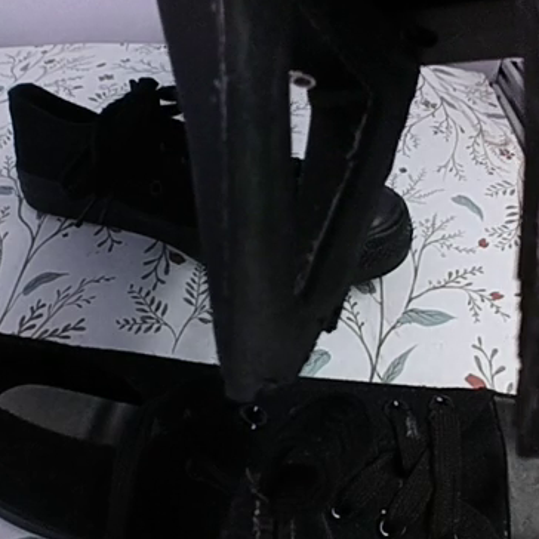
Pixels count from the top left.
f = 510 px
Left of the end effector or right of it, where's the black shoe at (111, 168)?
Left.
